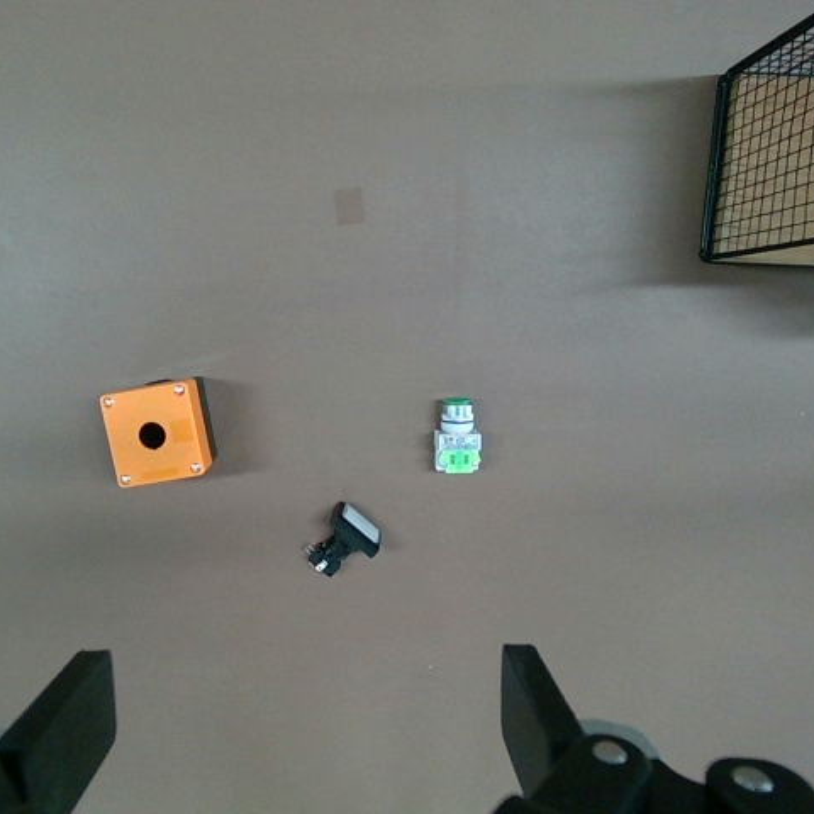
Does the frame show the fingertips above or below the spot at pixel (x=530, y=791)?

above

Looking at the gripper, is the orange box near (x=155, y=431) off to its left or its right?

left

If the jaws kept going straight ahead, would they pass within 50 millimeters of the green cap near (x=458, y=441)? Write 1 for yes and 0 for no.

0

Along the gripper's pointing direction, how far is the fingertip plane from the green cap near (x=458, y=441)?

roughly 40.4 centimeters

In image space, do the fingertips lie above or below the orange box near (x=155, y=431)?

below

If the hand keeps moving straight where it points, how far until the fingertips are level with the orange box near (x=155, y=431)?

roughly 37.2 centimeters

